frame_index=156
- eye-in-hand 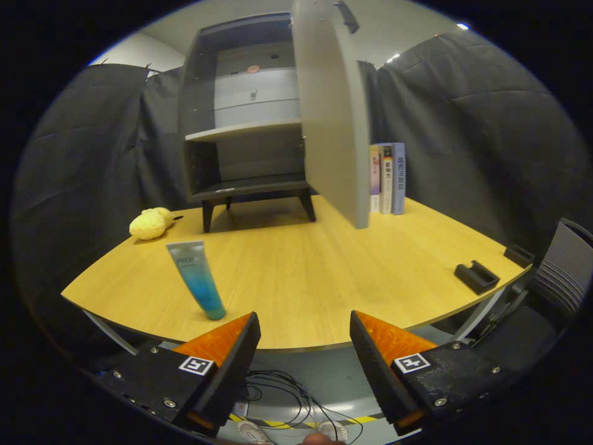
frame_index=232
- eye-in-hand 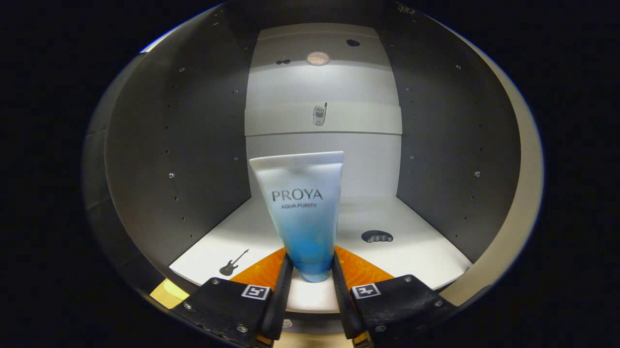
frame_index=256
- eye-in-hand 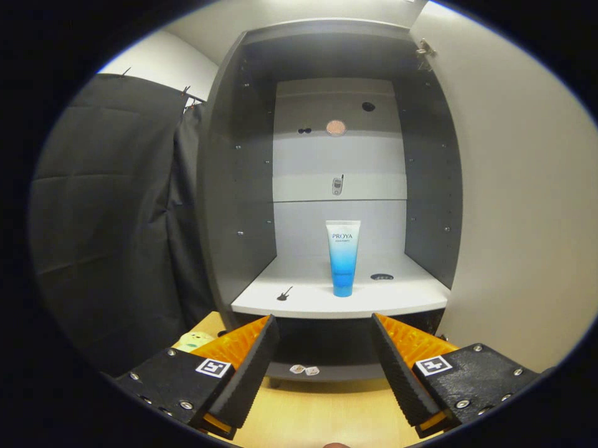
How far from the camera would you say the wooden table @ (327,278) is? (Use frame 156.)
The distance from the camera to the wooden table @ (327,278) comes out to 11.7 inches.
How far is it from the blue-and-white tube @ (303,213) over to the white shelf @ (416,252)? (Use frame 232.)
The blue-and-white tube @ (303,213) and the white shelf @ (416,252) are 6.3 inches apart.
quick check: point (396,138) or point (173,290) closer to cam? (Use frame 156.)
In the depth comparison of point (396,138) and point (173,290), the closer one is point (173,290).
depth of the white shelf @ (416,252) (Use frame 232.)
The camera sees the white shelf @ (416,252) at a depth of 5.5 inches.
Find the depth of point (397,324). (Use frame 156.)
The camera sees point (397,324) at a depth of 7.4 inches.
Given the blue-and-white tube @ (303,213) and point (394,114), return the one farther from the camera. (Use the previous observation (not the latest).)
Of the two, the blue-and-white tube @ (303,213) and point (394,114), the farther is point (394,114).
